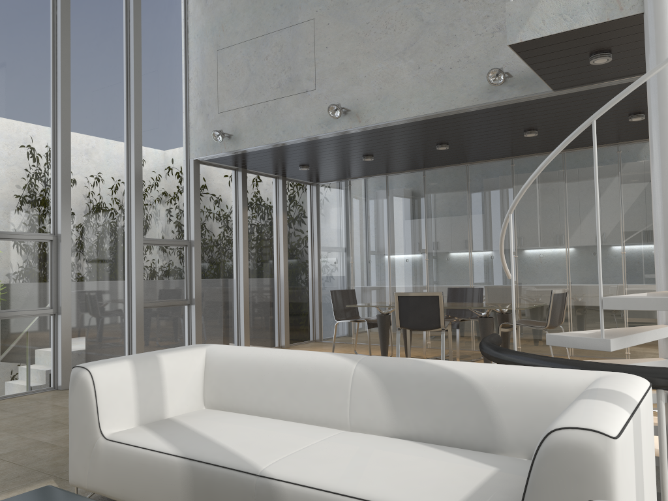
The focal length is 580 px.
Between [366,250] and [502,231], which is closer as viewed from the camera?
[502,231]

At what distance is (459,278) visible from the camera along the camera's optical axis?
841 cm

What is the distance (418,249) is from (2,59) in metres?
5.79

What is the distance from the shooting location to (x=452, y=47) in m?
5.59

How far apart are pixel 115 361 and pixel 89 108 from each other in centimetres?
437

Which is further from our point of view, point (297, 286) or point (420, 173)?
point (297, 286)

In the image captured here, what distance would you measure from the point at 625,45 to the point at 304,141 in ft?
11.6

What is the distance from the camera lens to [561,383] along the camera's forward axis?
2342 millimetres

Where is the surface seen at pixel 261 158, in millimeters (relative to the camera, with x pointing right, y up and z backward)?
(-960, 1221, -7704)

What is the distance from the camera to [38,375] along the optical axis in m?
5.90

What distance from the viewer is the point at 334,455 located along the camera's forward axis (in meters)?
2.41

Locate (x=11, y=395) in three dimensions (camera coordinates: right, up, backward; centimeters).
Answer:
(-316, -142, -567)

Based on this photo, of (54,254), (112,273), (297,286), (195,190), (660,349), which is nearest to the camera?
(660,349)

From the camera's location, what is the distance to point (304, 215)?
9.74m

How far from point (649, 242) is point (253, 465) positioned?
6.35 metres

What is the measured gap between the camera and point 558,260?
25.1 ft

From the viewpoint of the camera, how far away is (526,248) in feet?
25.8

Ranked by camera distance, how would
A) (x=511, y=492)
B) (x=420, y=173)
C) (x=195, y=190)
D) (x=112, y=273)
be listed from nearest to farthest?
1. (x=511, y=492)
2. (x=112, y=273)
3. (x=195, y=190)
4. (x=420, y=173)

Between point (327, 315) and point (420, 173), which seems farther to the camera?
point (327, 315)

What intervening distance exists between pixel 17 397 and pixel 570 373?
5.31 metres

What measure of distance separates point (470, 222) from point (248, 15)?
4101mm

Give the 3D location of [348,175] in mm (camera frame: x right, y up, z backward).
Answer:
(233, 1186, -9187)

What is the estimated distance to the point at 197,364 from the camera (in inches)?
135
